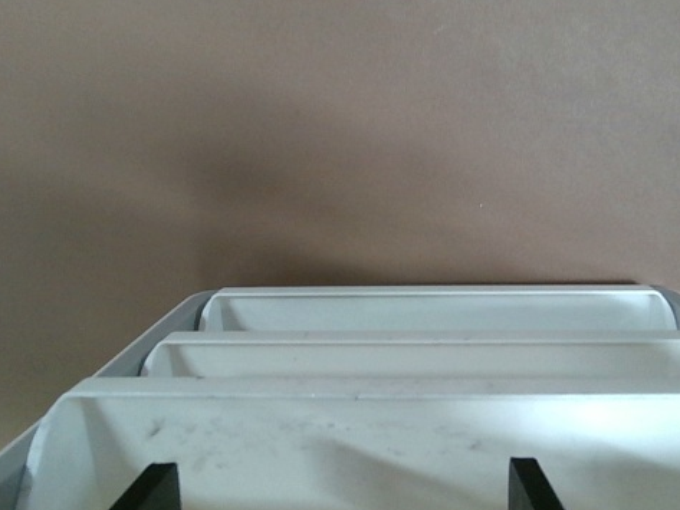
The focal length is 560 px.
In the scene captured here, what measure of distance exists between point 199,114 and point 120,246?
3.76 inches

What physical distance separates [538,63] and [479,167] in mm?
61

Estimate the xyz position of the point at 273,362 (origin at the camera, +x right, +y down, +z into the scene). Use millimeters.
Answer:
(-30, 50, 262)

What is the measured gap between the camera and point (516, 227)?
311 mm

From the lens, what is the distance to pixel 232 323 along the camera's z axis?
0.330 metres

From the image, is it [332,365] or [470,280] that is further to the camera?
[470,280]

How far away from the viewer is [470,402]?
17.7cm

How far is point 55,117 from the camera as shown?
0.328 metres

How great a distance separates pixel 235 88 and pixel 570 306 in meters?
0.221

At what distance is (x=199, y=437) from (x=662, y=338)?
19.3cm

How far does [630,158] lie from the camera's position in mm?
292

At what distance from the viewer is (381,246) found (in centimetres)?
32.5

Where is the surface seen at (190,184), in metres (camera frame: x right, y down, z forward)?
(-0.086, -0.041, 0.329)

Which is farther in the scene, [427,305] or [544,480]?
[427,305]

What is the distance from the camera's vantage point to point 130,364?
253 mm

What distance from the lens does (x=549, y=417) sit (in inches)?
6.85

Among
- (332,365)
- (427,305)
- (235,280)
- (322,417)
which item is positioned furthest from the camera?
(235,280)

